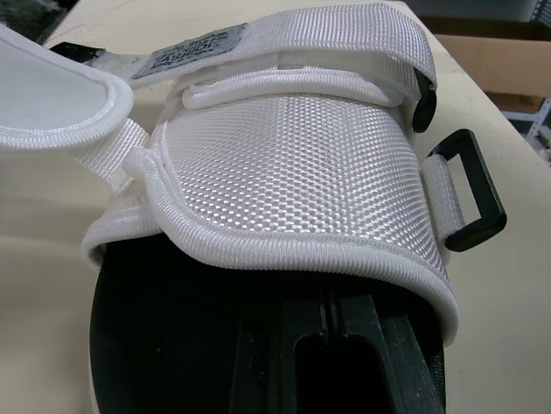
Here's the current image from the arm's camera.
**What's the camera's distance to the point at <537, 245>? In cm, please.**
Depth: 13.9cm.

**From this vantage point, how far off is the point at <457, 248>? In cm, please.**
8.8cm, roughly.

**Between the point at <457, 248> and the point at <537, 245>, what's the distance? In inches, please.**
That's roughly 3.1in.

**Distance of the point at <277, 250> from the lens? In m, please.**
Its depth is about 0.062m.

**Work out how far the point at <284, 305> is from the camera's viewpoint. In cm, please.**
I'd estimate 6.5cm.

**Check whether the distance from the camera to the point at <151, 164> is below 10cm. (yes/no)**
yes

